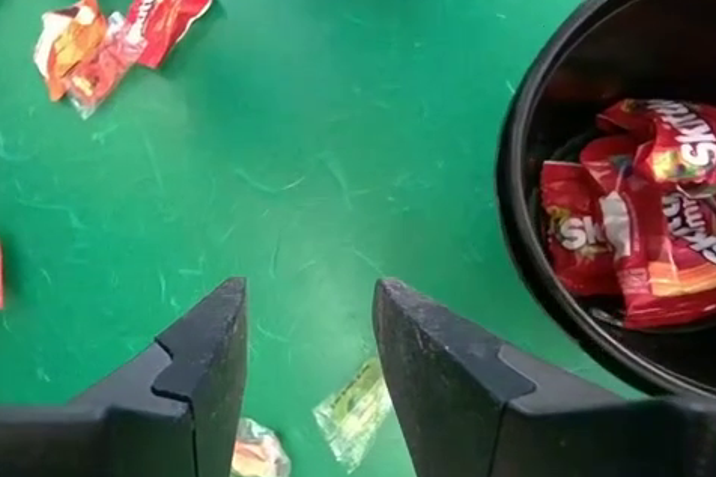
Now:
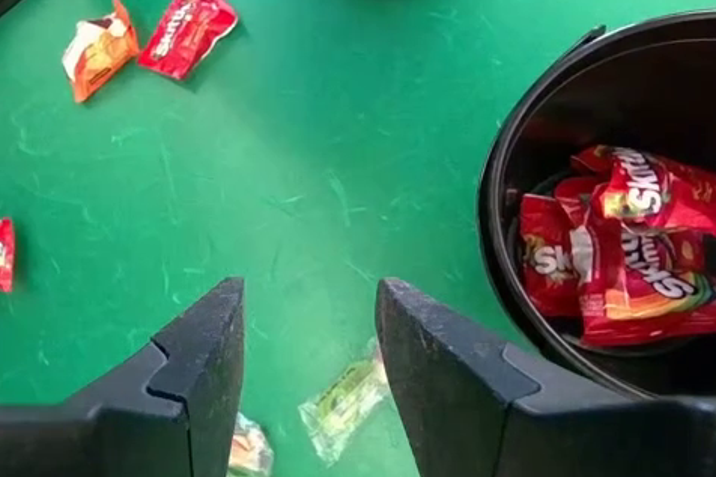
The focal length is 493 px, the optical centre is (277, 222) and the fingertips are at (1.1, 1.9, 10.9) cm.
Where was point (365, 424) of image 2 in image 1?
[384, 425]
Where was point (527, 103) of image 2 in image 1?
[549, 55]
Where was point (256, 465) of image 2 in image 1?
[273, 475]
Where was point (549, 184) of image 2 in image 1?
[570, 148]
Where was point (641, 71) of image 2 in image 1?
[679, 8]
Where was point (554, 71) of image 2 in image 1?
[579, 16]
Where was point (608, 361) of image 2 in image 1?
[651, 343]
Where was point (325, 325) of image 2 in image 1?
[334, 321]
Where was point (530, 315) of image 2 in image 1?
[559, 298]
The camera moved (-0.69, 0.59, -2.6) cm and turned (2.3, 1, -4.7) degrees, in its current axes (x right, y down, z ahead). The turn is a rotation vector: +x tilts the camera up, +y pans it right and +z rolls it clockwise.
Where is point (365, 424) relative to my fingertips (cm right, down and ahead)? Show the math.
Same point in image 1: (384, 425)
Lens distortion: small
Without the rotation = (384, 425) rotated by (-2.3, -1, 4.7) degrees = (359, 456)
Parallax in y = 456 − 424 = 32 px
Pixels from centre = 456 − 222 = 234 px
Depth = (focal length × move down − pixels from centre × move ahead) ÷ parallax = (493 × 0.59 − 234 × (-2.6)) ÷ 32 = (290.87 − (-608.4)) ÷ 32 = 899.27 ÷ 32 = 28.1 cm
Right of the camera = (x − centre x) × depth ÷ focal length = (365 − 277) × 28.1 ÷ 493 = 5.0 cm
Down from the camera = (y − centre y) × depth ÷ focal length = (424 − 222) × 28.1 ÷ 493 = 11.5 cm
From the fingertips = (right, down, depth) − fingertips = (5.0, 11.5, 28.1) − (1.1, 1.9, 10.9) = (3.9, 9.6, 17.2) cm
Between the fingers? no
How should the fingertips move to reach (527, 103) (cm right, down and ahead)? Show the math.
Same point in image 1: (549, 55)
Lens distortion: small, but the shift is too small to rely on once the turn is undone
Depth by eye ≈ 19.1 cm
Right of the camera = (x − centre x) × depth ÷ focal length = (527 − 277) × 19.1 ÷ 493 = 9.7 cm
Down from the camera = (y − centre y) × depth ÷ focal length = (103 − 222) × 19.1 ÷ 493 = -4.6 cm
From the fingertips = (right, down, depth) − fingertips = (9.7, -4.6, 19.1) − (1.1, 1.9, 10.9) = (8.6, -6.5, 8.2) cm
Between the fingers? no
